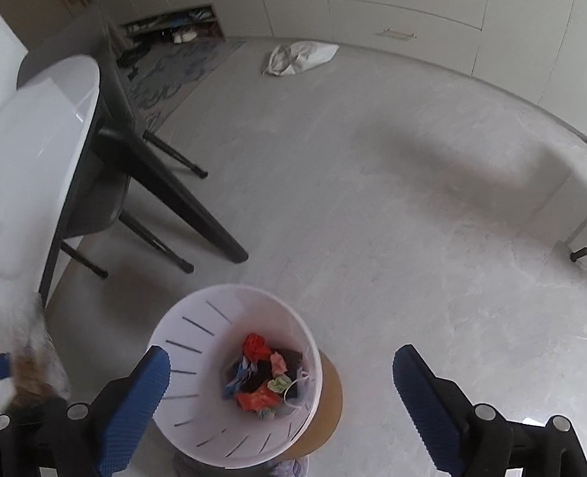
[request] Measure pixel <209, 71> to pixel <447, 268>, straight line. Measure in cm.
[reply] 166.4
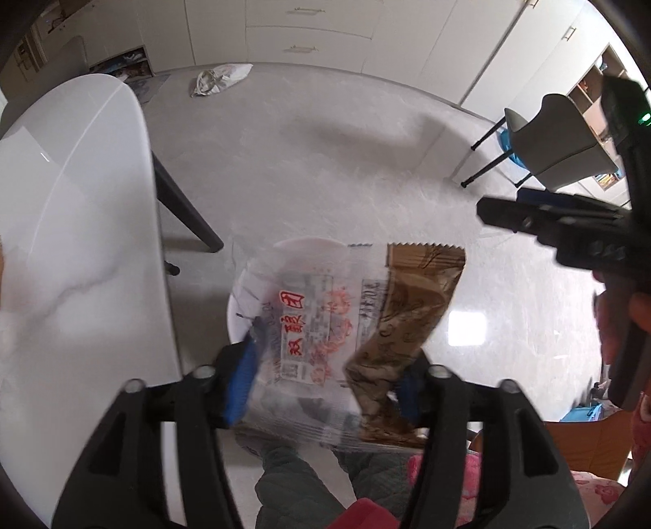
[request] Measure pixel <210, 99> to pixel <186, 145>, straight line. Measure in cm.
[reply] 39.4
